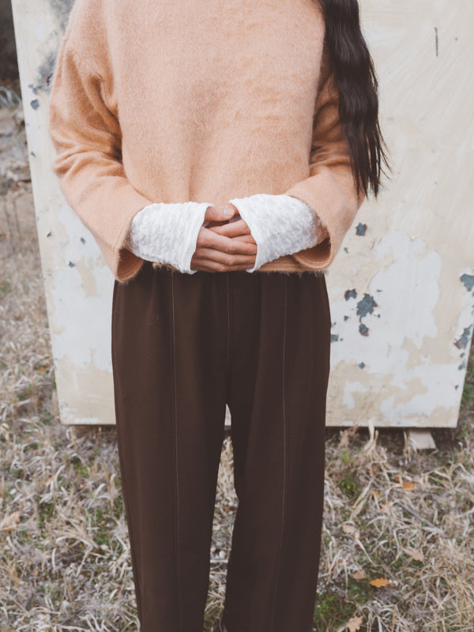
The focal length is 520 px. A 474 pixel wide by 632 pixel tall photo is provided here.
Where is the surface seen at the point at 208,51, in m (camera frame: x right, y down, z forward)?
(-0.06, -0.53, 1.04)

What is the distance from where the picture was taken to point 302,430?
1292 millimetres

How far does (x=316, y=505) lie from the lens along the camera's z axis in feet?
4.64

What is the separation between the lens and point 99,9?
1063 millimetres

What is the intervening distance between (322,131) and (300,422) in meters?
0.70

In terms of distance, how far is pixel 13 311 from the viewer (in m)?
3.48

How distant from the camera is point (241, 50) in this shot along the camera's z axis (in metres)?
1.05

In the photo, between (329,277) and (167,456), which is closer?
(167,456)

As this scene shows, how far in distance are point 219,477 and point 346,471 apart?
58cm

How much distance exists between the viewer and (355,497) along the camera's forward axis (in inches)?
89.0

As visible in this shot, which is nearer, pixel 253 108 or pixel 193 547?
pixel 253 108

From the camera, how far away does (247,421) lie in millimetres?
1345

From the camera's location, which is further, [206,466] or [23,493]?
[23,493]

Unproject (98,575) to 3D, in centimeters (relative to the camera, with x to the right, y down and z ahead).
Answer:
(-52, 96, 193)

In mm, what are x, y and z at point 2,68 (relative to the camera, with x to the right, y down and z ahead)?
(-3171, -3353, 7039)

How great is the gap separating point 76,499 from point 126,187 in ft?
5.28

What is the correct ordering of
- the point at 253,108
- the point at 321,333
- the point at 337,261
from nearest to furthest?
the point at 253,108
the point at 321,333
the point at 337,261

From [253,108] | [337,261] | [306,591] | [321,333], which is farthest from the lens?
[337,261]

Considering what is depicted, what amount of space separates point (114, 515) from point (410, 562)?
1.19 metres

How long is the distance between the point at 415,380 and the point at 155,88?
188 cm

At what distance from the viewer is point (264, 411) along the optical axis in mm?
1261

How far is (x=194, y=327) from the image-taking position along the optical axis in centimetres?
112

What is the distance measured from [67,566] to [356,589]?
1.08 metres
